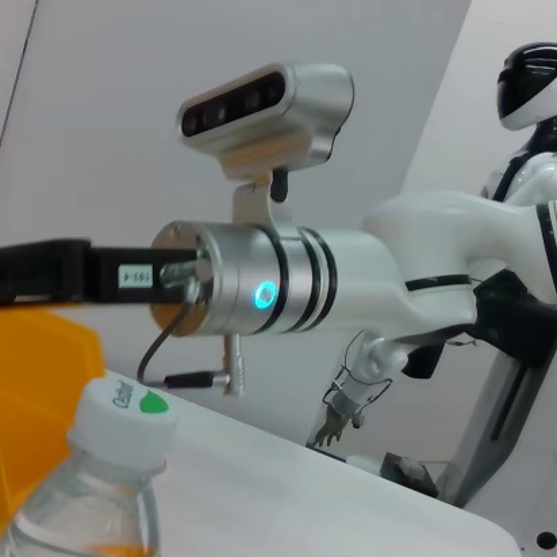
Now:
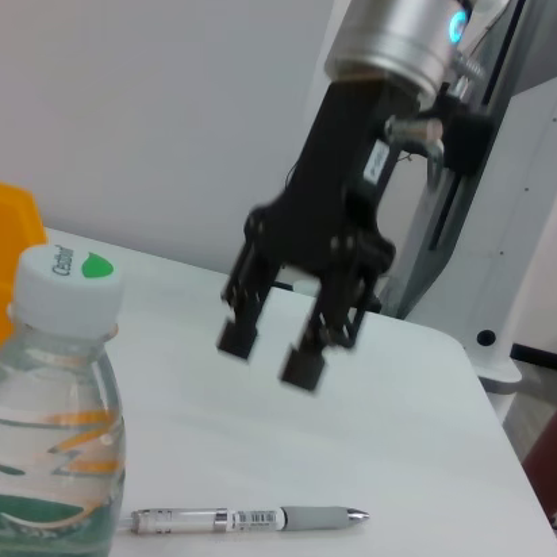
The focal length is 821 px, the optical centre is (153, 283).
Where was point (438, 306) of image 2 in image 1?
[498, 499]
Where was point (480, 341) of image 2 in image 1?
[540, 543]
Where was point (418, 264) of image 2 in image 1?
[479, 453]
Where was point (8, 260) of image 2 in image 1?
[67, 393]
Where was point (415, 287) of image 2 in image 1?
[474, 476]
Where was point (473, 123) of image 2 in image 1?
[540, 314]
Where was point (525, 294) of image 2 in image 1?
out of view
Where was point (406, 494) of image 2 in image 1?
out of view
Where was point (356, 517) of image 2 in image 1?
out of view
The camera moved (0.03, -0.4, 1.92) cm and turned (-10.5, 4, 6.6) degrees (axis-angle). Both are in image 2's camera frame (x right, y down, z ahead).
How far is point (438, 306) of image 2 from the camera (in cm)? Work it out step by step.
Match in image 1: (498, 499)
Lens distortion: small
Corrected for the turn = (498, 499) rotated by (10.5, -4, -6.6) degrees = (437, 305)
Parallax in x = 437 − 438 = -1 px, too small to triangulate
Depth ≈ 205.7 cm
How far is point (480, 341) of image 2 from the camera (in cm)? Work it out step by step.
Match in image 1: (540, 543)
Lens distortion: small
Corrected for the turn = (540, 543) rotated by (10.5, -4, -6.6) degrees = (477, 341)
Parallax in x = 477 − 480 = -3 px, too small to triangulate
Depth ≈ 207.7 cm
